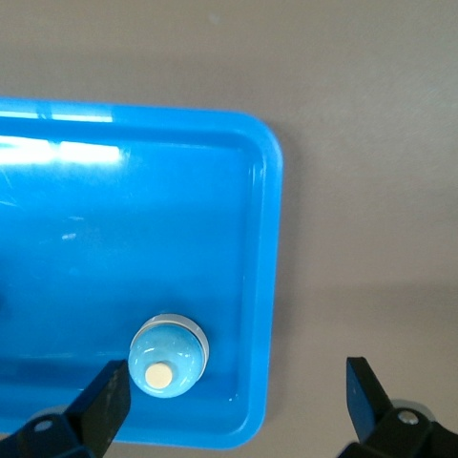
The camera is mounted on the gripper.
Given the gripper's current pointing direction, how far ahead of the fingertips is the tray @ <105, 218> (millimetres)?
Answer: Around 139 mm
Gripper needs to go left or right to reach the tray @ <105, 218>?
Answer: Left
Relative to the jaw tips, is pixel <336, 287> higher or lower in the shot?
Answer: Higher
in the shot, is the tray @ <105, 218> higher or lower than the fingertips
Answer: Higher
